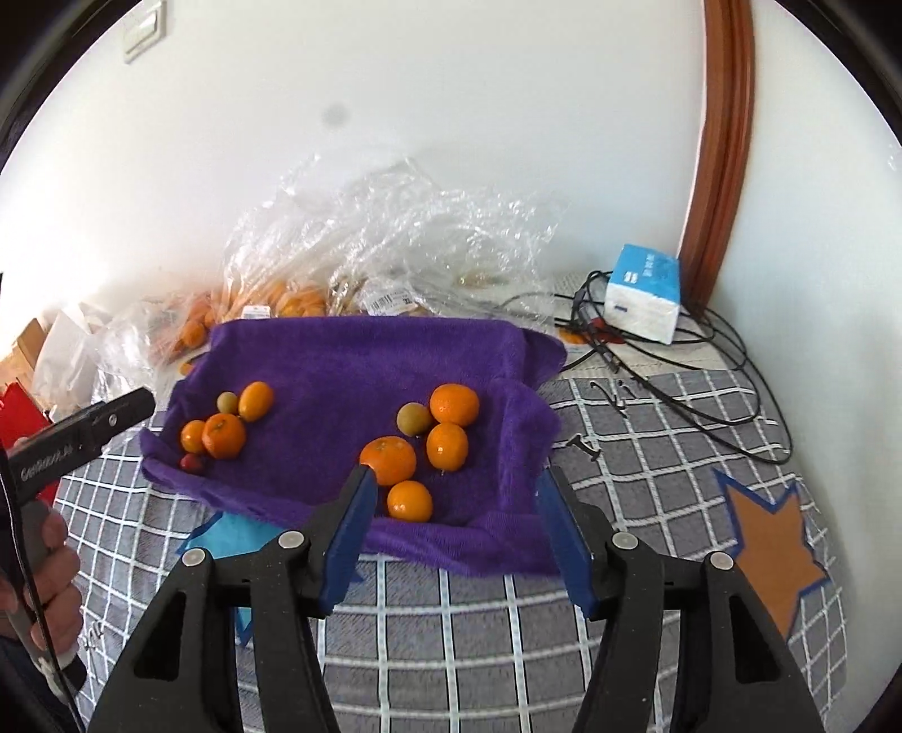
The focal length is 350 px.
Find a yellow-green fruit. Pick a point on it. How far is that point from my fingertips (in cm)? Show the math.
Where the fingertips would meet: at (461, 479), depth ≈ 12.9 cm
Yellow-green fruit: at (415, 418), depth ≈ 26.8 cm
Ahead = object depth - fingertip depth = 26.8 - 12.9 = 13.9 cm
Right of the fingertips ≈ -3.5 cm
Down from the fingertips ≈ -1.0 cm
Distance = √(ahead² + right² + down²) = √(13.9² + (-3.5)² + (-1.0)²) = 14.4 cm
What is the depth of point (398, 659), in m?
0.165
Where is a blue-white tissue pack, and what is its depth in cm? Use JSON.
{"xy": [643, 286], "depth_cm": 33.5}
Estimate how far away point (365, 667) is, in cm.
15.9
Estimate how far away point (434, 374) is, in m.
0.325
